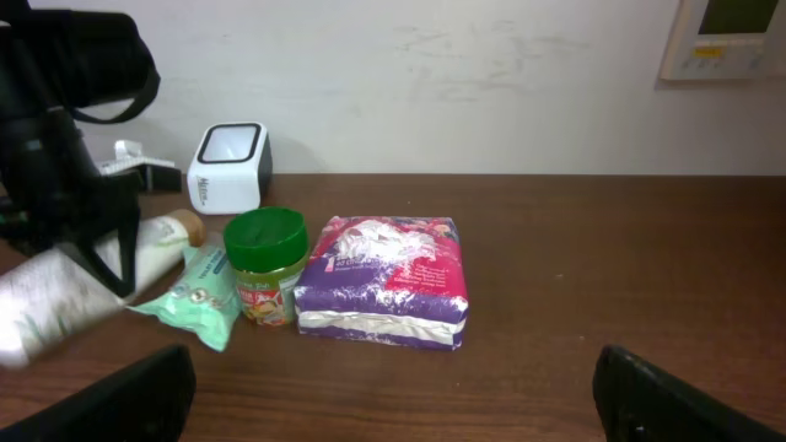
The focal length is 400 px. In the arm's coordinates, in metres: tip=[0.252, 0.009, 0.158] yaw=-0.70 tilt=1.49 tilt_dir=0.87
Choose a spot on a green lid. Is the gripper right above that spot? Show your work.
Green lid: pixel (265, 238)
Going straight down, the gripper lands: below the picture
Error right in the picture ≈ -0.100 m
Error up in the picture ≈ 0.196 m
Picture right, in the arm's axes = (cos(yaw), sin(yaw)) = (cos(-0.70), sin(-0.70)) = (0.765, -0.644)
Picture up, in the arm's axes = (-sin(yaw), cos(yaw)) = (0.644, 0.765)
Move = error right × picture right + error up × picture up = -0.100 × (0.765, -0.644) + 0.196 × (0.644, 0.765) = (0.050, 0.214) m
New position = tip + move = (0.252, 0.009) + (0.050, 0.214) = (0.302, 0.223) m
Distance to move = √(0.050² + 0.214²) = 0.220 m
Lined up (within 0.02 m)? 0.220 ≥ 0.02, so no
